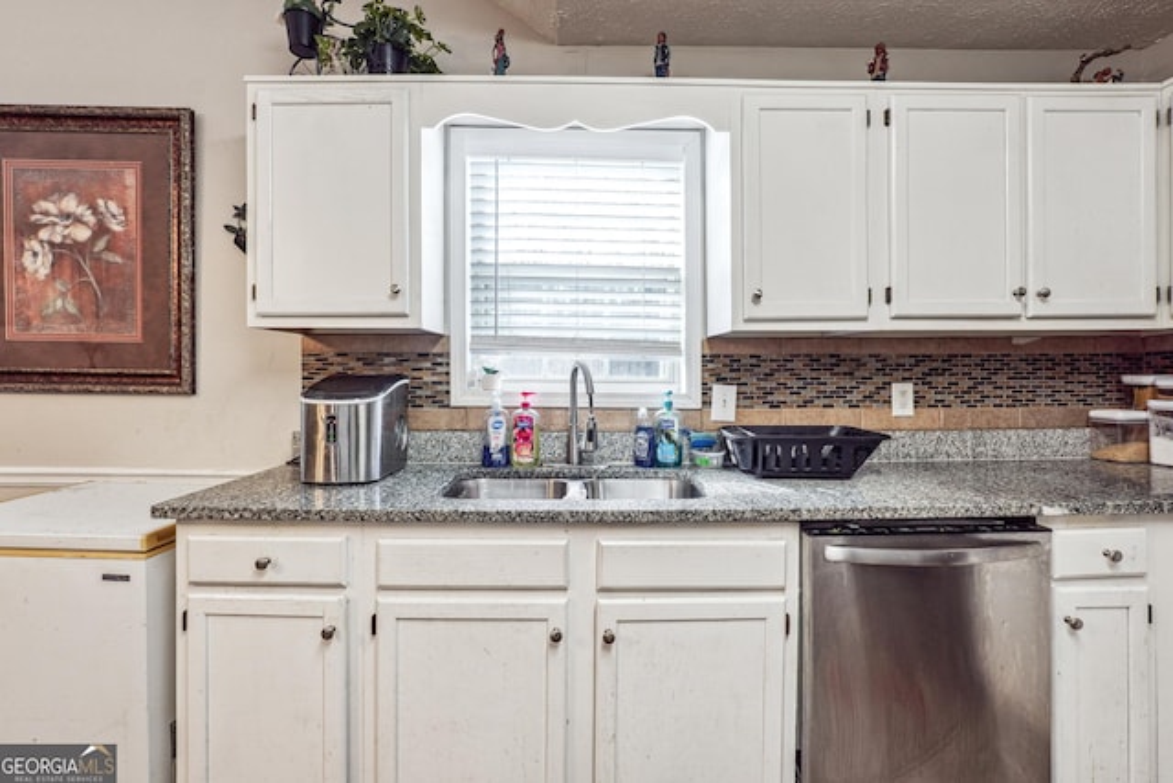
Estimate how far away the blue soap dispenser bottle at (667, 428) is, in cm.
206.8
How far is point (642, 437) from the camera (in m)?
2.08
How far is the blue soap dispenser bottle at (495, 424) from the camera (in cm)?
206.2
